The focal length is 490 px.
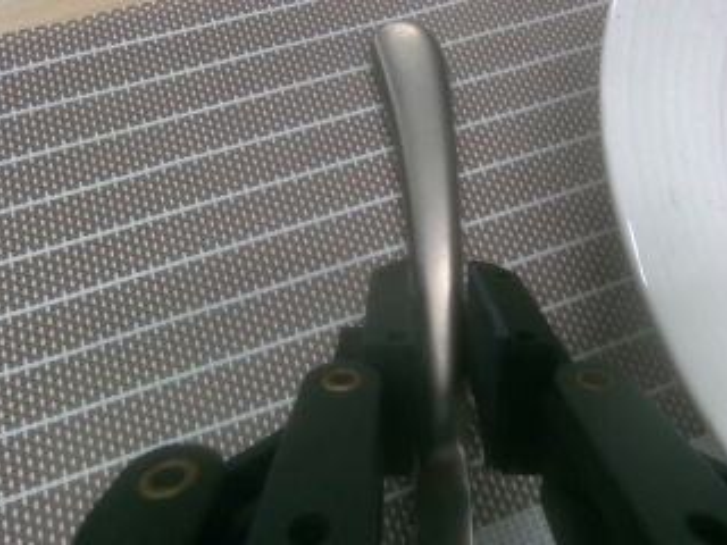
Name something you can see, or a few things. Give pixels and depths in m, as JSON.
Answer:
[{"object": "striped mat", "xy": [139, 228], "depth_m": 0.118}, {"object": "metal utensil handle", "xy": [423, 171], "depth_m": 0.107}]

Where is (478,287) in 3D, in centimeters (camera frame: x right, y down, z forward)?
(2.1, 0.3, 8.8)

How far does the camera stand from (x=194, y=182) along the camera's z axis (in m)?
0.121

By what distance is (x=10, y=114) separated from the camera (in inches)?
5.00

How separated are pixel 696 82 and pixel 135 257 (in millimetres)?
125

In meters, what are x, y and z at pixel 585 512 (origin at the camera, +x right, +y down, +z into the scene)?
(0.028, 0.031, 0.061)

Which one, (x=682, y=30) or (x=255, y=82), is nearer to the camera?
(x=682, y=30)

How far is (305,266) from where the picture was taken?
0.115 m

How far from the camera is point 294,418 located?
0.210 feet

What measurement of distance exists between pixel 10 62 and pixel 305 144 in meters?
0.079

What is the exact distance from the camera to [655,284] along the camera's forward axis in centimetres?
7.7

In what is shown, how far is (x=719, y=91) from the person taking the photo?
95mm

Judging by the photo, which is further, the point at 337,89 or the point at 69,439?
the point at 337,89

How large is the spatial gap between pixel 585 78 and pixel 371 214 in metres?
0.068

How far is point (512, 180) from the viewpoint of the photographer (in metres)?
0.119

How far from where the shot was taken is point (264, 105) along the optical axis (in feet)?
0.414

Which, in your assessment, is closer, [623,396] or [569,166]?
[623,396]

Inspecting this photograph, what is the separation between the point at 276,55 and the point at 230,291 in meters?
0.063
